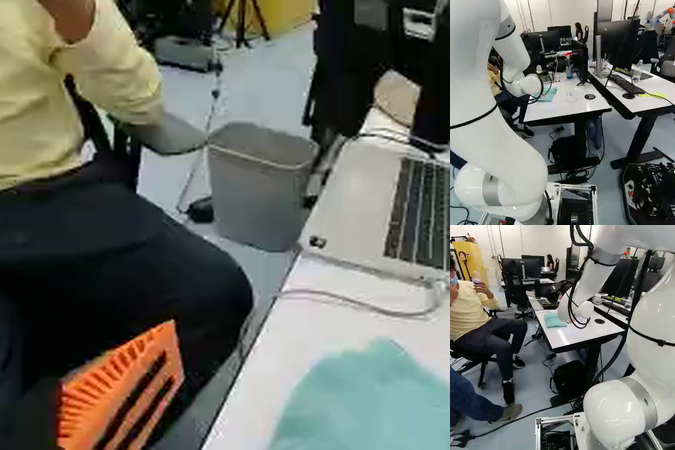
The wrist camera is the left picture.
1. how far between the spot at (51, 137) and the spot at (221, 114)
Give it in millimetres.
~1971 mm
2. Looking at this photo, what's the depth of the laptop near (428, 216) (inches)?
It's about 23.2 in away.
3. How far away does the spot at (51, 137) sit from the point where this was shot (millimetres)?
I'd estimate 859 mm.
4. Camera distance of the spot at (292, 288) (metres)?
0.495 m.
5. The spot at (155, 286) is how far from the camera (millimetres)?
Somewhere near 757 mm.
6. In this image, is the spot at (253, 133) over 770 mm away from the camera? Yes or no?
Yes
